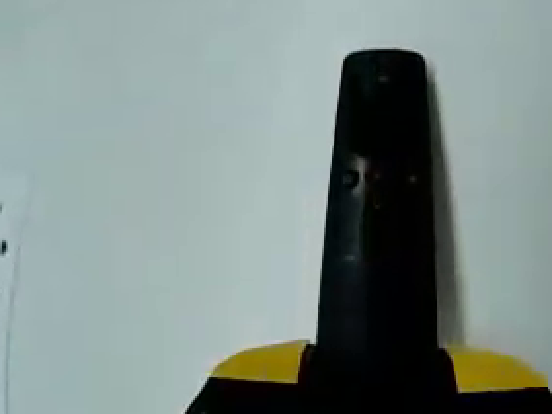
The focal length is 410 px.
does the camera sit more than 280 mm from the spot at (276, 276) no
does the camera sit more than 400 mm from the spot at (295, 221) no
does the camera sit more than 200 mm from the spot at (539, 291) no
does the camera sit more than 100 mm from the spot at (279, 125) yes
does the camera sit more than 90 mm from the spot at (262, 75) yes
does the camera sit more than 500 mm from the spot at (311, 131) no
